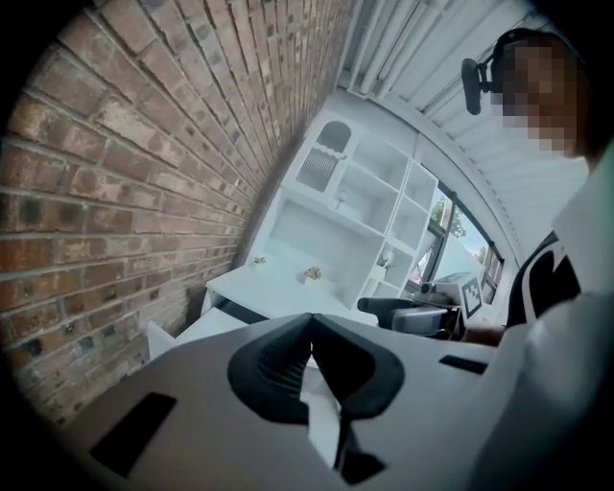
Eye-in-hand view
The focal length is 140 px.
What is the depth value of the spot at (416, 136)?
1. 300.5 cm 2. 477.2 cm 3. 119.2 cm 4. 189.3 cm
3. 119.2 cm
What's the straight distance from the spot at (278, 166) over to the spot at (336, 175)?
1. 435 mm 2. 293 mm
1. 435 mm
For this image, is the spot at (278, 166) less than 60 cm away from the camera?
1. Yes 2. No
2. No
